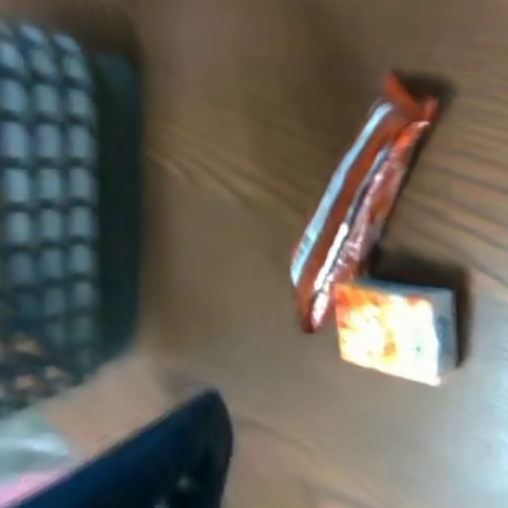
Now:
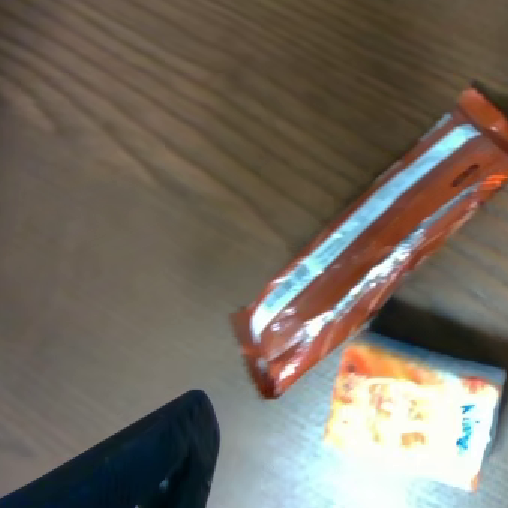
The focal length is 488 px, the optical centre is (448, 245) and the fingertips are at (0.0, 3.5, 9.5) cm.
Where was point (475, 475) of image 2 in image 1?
[436, 373]
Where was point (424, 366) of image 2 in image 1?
[381, 293]
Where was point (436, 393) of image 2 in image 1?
[391, 311]
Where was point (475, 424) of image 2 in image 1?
[423, 333]
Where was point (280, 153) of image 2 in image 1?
[296, 161]
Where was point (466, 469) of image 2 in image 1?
[428, 369]
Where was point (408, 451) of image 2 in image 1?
[388, 359]
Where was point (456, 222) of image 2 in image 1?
[392, 179]
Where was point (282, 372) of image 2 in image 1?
[314, 312]
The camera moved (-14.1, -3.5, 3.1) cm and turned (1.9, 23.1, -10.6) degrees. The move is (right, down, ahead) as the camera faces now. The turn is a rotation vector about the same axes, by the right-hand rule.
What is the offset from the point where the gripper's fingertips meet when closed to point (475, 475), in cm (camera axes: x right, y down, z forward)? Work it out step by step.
Same point in image 1: (436, 373)
Lens distortion: small
Without the rotation = (436, 373) rotated by (-1.9, -23.1, 10.6) degrees = (196, 381)
Parallax in x = 196 - 475 = -279 px
Pixels from centre = 196 - 448 = -252 px
Depth = (focal length * move right - pixels from centre * move ahead) / parallax = (488 * (-14.1) - (-252) * 3.1) / (-279) = (-6880.8 - (-781.2)) / (-279) = -6099.6 / (-279) = 21.9 cm
Right of the camera = (x - centre x) * depth / focal length = (475 - 448) * 21.9 / 488 = 1.2 cm
Down from the camera = (y - centre y) * depth / focal length = (475 - 245) * 21.9 / 488 = 10.3 cm
From the fingertips = (right, down, depth) - fingertips = (1.2, 10.3, 21.9) - (0.0, 3.5, 9.5) = (1.2, 6.8, 12.4) cm
Between the fingers? no
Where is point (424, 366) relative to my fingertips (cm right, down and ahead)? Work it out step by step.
Same point in image 1: (381, 293)
Lens distortion: small
Without the rotation = (381, 293) rotated by (-1.9, -23.1, 10.6) degrees = (145, 283)
Parallax in x = 145 - 424 = -279 px
Pixels from centre = 145 - 448 = -303 px
Depth = (focal length * move right - pixels from centre * move ahead) / parallax = (488 * (-14.1) - (-303) * 3.1) / (-279) = (-6880.8 - (-939.3)) / (-279) = -5941.5 / (-279) = 21.3 cm
Right of the camera = (x - centre x) * depth / focal length = (424 - 448) * 21.3 / 488 = -1.0 cm
Down from the camera = (y - centre y) * depth / focal length = (366 - 245) * 21.3 / 488 = 5.3 cm
From the fingertips = (right, down, depth) - fingertips = (-1.0, 5.3, 21.3) - (0.0, 3.5, 9.5) = (-1.0, 1.8, 11.8) cm
Between the fingers? no
